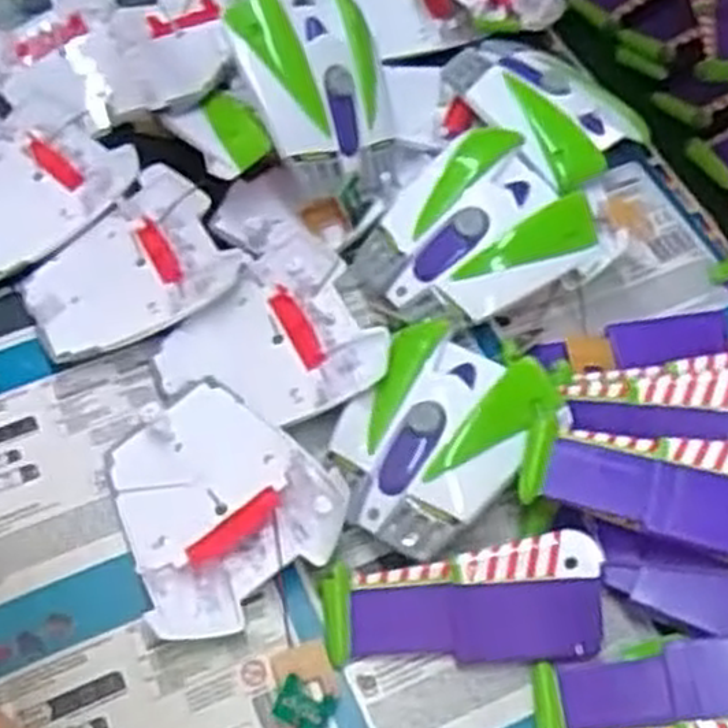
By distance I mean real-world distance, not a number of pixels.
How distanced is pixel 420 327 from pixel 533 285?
61mm

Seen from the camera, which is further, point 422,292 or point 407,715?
point 422,292

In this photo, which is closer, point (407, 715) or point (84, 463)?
point (407, 715)

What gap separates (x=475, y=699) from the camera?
17.65 inches

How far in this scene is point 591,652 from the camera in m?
0.451

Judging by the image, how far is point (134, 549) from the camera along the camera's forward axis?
0.472 metres

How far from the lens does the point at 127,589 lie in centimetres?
46.8

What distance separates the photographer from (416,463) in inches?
18.58

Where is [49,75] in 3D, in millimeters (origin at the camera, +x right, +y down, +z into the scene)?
(-186, -171, 610)

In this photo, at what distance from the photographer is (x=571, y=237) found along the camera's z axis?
0.528m

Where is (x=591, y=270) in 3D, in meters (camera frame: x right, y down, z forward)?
(0.118, -0.048, 0.538)

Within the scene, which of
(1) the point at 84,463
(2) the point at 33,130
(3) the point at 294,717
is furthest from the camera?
(2) the point at 33,130

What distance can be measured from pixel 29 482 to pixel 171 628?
0.354ft

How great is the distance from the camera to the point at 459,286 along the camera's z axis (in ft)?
1.728

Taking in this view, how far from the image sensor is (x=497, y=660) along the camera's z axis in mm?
452

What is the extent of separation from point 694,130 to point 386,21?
0.656 ft

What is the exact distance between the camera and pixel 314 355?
20.14 inches

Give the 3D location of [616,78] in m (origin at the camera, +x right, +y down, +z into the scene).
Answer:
(0.158, -0.179, 0.654)

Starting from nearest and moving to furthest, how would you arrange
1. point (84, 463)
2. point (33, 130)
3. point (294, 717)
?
point (294, 717), point (84, 463), point (33, 130)

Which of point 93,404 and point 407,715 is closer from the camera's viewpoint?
point 407,715

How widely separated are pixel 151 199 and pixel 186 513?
186mm

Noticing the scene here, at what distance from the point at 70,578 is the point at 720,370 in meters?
0.316

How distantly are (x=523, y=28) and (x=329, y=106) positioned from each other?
0.514 ft
